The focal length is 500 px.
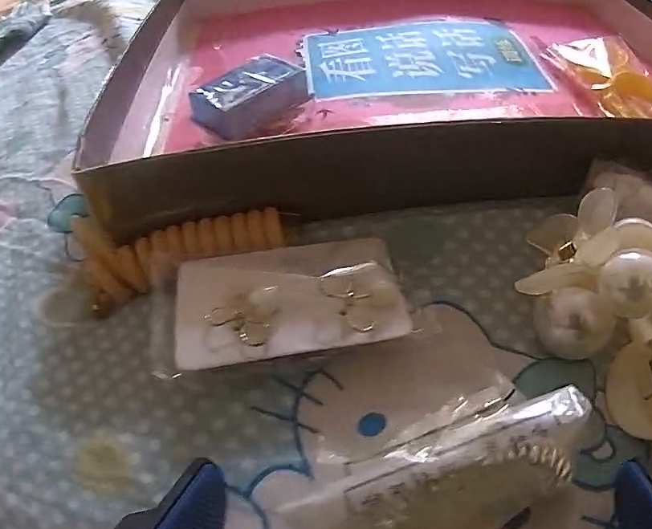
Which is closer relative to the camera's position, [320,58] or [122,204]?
[122,204]

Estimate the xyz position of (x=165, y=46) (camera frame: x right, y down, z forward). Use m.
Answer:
(-0.096, -0.126, 0.257)

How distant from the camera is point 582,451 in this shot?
4.33 inches

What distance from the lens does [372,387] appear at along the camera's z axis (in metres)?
0.129

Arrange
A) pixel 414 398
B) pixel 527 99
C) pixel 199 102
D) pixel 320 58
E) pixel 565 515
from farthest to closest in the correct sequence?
1. pixel 320 58
2. pixel 527 99
3. pixel 199 102
4. pixel 414 398
5. pixel 565 515

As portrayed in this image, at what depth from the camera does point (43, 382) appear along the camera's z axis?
140 mm

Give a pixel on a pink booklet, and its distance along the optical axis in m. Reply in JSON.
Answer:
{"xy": [417, 60], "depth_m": 0.239}

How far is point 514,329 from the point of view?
13.7cm

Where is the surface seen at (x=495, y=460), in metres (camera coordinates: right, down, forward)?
(0.035, 0.041, 0.094)

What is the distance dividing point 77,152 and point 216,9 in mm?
207

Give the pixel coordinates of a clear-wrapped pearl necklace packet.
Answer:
(441,471)

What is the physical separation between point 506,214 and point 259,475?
0.386 ft

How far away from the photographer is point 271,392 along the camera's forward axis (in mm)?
130

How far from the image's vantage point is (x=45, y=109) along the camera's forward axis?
271 mm

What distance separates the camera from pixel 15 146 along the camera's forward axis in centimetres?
24.8

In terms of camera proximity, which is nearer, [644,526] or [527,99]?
[644,526]

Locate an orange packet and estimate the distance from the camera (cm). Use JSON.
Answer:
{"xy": [619, 77], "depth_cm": 20.1}

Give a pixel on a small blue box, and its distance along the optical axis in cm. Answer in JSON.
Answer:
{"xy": [250, 88], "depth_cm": 18.8}

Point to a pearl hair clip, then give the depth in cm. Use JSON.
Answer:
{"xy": [602, 286], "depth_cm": 11.3}

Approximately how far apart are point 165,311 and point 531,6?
31.8 cm

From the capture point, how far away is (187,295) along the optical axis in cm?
13.9

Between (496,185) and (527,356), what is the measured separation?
62mm

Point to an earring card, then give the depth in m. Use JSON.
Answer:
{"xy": [289, 310], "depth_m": 0.134}
